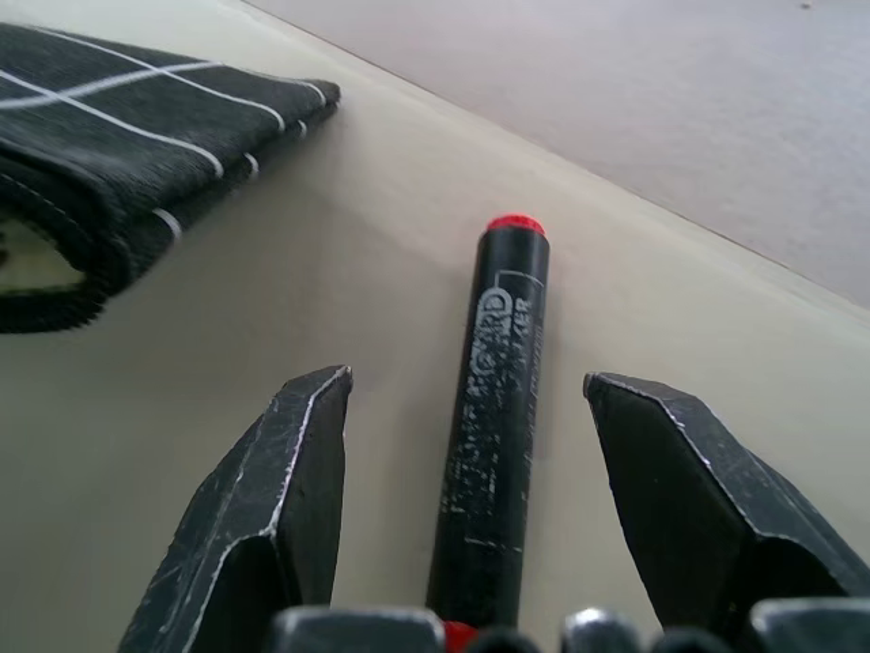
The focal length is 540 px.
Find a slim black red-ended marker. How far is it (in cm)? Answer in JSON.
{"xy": [476, 574], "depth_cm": 10.3}
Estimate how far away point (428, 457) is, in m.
0.127
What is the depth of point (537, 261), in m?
0.141
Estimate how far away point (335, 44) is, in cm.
20.1
